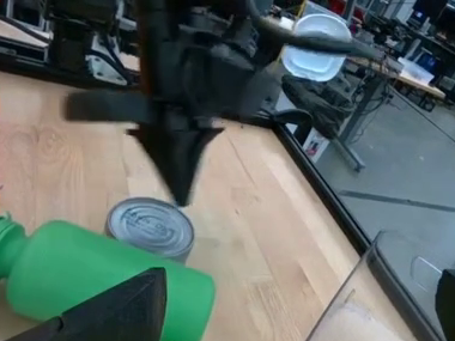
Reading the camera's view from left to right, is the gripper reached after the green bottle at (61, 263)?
yes
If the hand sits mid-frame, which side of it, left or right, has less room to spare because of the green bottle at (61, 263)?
left
